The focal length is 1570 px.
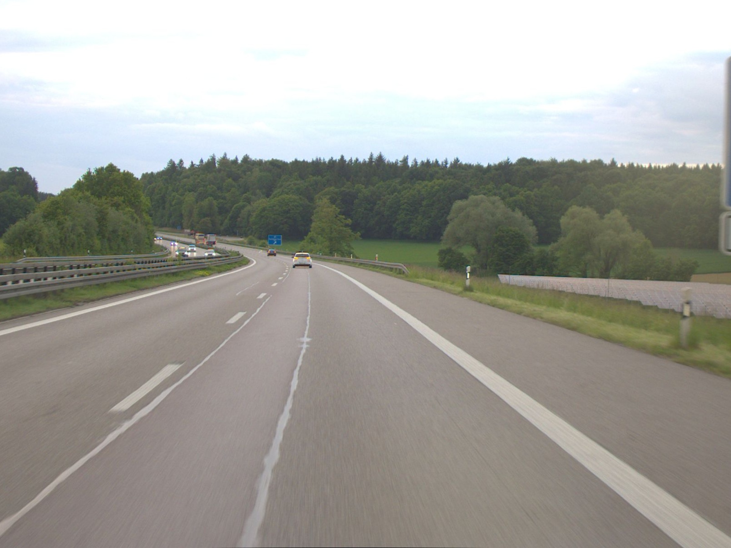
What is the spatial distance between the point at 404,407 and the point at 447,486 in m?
5.11

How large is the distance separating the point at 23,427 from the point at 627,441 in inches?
198

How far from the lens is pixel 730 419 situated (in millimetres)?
14271

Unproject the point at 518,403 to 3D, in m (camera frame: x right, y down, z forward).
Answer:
(1.54, 1.28, 15.70)

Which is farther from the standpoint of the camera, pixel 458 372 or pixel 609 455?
pixel 458 372

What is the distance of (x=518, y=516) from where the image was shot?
9.00 metres

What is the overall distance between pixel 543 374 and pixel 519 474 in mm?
8579

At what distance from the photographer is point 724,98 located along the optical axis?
2570 cm

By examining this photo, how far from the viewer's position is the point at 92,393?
1639 centimetres

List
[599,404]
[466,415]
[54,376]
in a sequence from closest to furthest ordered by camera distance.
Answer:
1. [466,415]
2. [599,404]
3. [54,376]

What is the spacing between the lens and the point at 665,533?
853 centimetres

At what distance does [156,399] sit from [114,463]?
472 centimetres

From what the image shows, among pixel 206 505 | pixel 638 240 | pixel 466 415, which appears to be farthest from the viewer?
pixel 638 240

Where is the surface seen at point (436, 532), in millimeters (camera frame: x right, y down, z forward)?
(380, 1387, 8463)

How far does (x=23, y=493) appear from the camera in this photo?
9.64m

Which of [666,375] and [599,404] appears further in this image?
[666,375]

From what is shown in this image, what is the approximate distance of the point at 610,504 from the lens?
9.41 meters

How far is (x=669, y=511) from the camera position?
9.24 m

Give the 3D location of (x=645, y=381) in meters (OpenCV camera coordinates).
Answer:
(3.28, 1.25, 18.41)

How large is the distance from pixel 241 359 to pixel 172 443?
9.41 meters

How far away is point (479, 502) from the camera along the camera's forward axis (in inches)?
374

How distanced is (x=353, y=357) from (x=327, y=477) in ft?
37.4
